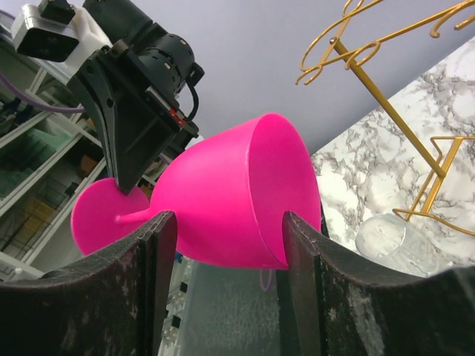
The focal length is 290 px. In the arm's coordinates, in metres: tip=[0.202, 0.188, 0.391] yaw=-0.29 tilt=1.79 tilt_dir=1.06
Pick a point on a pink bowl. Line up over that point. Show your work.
Pink bowl: at (237, 186)
Spot straight below the gripper: (228, 218)
Offset right in the image ≈ 0.015 m
Offset up in the image ≈ 0.006 m
Image right, in the arm's axes = (cos(yaw), sin(yaw)) = (cos(-0.29), sin(-0.29)) = (0.958, -0.286)
Image up, in the arm's axes = (-sin(yaw), cos(yaw)) = (0.286, 0.958)
Move = offset right × image right + offset up × image up = 0.015 × (0.958, -0.286) + 0.006 × (0.286, 0.958) = (0.016, 0.001) m
New position = tip + move = (0.202, 0.188) + (0.016, 0.001) = (0.218, 0.189) m
Length of the move = √(0.016² + 0.001²) = 0.016 m
Lined up before moving (within 0.02 m)? 0.016 < 0.02, so yes
